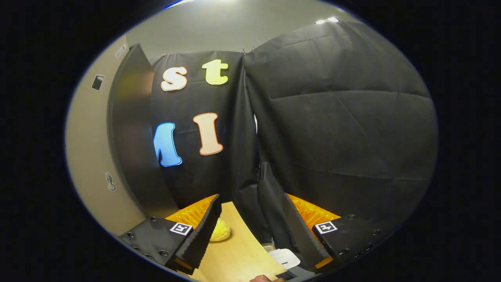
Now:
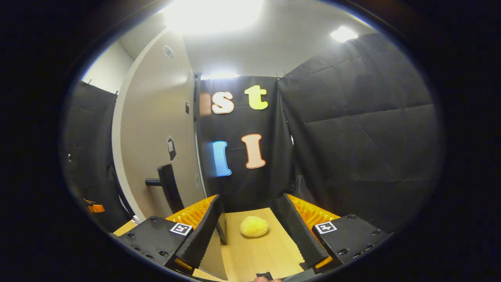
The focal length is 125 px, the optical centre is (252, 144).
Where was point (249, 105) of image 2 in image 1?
[205, 80]
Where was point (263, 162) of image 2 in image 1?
[220, 146]
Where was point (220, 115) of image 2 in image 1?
[169, 93]
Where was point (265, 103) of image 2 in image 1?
[225, 78]
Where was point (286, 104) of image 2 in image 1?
[250, 79]
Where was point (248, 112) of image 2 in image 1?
[204, 88]
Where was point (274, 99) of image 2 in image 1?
[236, 74]
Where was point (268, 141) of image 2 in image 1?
[226, 122]
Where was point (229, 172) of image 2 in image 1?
[179, 160]
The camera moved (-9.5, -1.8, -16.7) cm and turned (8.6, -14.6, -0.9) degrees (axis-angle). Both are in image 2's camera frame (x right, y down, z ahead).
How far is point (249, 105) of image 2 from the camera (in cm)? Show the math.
Same point in image 1: (205, 80)
Lens distortion: too large to triangulate
Estimated depth ~ 105.5 cm
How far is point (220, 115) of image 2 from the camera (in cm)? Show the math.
Same point in image 1: (169, 93)
Lens distortion: too large to triangulate
Estimated depth ~ 97.6 cm
